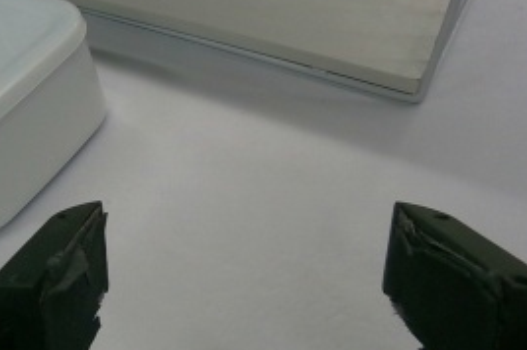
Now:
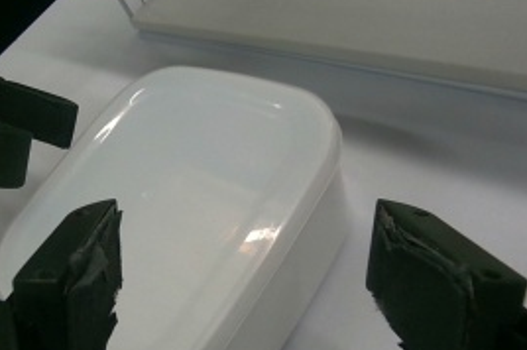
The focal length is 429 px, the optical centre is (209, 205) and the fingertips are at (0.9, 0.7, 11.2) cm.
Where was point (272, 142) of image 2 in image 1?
[36, 27]
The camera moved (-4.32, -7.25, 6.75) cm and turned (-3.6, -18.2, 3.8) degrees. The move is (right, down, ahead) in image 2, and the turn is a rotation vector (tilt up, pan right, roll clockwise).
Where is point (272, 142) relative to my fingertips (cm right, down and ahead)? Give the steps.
Same point in image 1: (36, 27)
Lens distortion: small
With the camera's turn undone = (36, 27) rotated by (3.6, 18.2, -3.8) degrees = (167, 16)
Disparity in y = 16 - 142 = -126 px
Pixels from centre = 16 - 205 = -189 px
Depth = (focal length * move down - pixels from centre * move ahead) / disparity = (429 * (-7.25) - (-189) * 6.75) / (-126) = (-3110.25 - (-1275.75)) / (-126) = -1834.5 / (-126) = 14.6 cm
Right of the camera = (x - centre x) * depth / focal length = (272 - 209) * 14.6 / 429 = 2.1 cm
Down from the camera = (y - centre y) * depth / focal length = (142 - 205) * 14.6 / 429 = -2.1 cm
Offset = (right, down, depth) - fingertips = (2.1, -2.1, 14.6) - (0.9, 0.7, 11.2) = (1.2, -2.8, 3.4) cm
Between the fingers? no
